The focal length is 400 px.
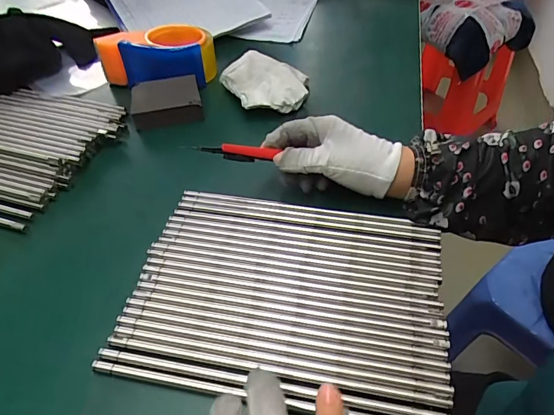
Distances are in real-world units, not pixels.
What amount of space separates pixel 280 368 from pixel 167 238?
0.16m

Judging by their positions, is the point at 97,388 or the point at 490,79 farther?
the point at 490,79

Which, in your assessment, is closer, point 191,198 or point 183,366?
point 183,366

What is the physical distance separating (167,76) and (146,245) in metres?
0.25

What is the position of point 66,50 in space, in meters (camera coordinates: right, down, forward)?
(-0.315, -0.236, 0.605)

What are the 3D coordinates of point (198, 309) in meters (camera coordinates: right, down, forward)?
(-0.061, 0.080, 0.313)

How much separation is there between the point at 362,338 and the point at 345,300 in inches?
1.31

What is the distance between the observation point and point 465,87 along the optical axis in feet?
4.37

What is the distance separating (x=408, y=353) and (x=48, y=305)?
0.919ft

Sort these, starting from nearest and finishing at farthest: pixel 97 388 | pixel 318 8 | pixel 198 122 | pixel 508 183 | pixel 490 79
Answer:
pixel 97 388 → pixel 508 183 → pixel 198 122 → pixel 318 8 → pixel 490 79

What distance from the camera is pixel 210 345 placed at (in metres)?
0.29

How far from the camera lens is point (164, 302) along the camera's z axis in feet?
1.05

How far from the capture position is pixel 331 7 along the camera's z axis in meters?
0.69

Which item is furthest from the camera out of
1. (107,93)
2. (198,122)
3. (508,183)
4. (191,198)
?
(107,93)

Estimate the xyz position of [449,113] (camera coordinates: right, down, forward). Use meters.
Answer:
(0.616, -0.335, 1.404)

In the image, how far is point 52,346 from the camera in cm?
29.7

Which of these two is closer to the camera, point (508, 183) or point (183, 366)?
point (183, 366)

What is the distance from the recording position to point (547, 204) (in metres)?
0.34

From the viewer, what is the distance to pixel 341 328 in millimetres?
297

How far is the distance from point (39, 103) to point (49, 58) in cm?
11.9

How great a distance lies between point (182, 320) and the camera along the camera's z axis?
30.8cm

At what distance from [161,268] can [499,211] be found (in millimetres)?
306

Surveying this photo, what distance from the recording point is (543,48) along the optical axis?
1401 millimetres
